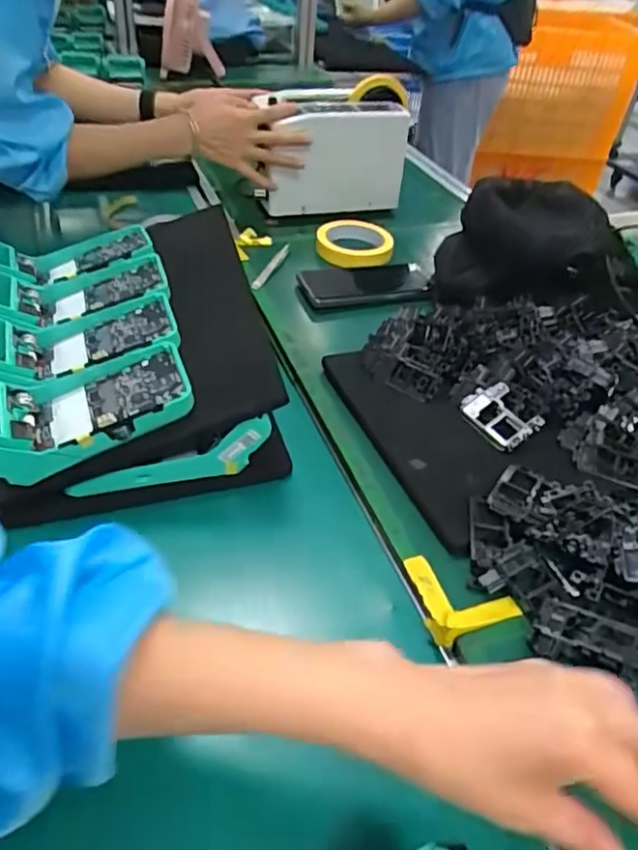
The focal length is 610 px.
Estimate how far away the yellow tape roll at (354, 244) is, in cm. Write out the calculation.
Opposite edges: (315, 244), (394, 244)
Real size: about 10.6 cm
Apparent size = 394 - 315 = 79 px
Distance from the camera = focal length * real size / apparent size = 610 * 10.6 / 79 = 81.8 cm
